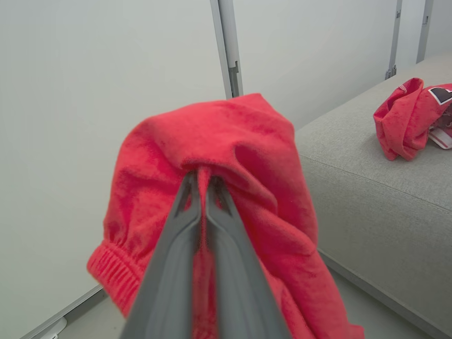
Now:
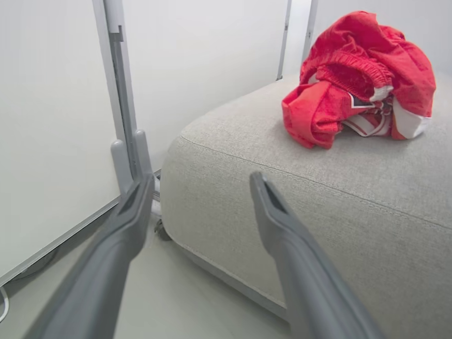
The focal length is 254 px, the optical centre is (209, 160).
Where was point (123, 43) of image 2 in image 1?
[239, 73]
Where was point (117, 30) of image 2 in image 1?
[234, 65]
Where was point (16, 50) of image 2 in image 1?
[177, 94]
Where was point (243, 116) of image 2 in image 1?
[337, 130]
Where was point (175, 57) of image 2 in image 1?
[280, 74]
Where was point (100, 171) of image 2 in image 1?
hidden
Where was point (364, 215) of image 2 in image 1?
[429, 214]
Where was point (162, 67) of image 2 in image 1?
[269, 84]
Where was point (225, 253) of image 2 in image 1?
[319, 237]
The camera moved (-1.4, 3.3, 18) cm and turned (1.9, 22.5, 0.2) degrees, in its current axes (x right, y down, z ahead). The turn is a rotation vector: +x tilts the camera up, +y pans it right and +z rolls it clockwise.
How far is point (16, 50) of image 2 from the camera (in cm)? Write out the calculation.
In image 1: (177, 94)
Lens distortion: too large to triangulate
Estimated depth ≈ 41.6 cm
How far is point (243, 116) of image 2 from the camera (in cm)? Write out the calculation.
In image 1: (337, 130)
Lens distortion: small
Corrected for the turn = (337, 130) rotated by (-1.9, -22.5, -0.2) degrees = (228, 141)
Parallax in y = 141 - 116 = 25 px
Pixels from centre = 141 - 160 = -19 px
Depth = (focal length * move down - pixels from centre * move ahead) / parallax = (254 * 3.3 - (-19) * 18) / 25 = (838.2 - (-342)) / 25 = 1180.2 / 25 = 47.2 cm
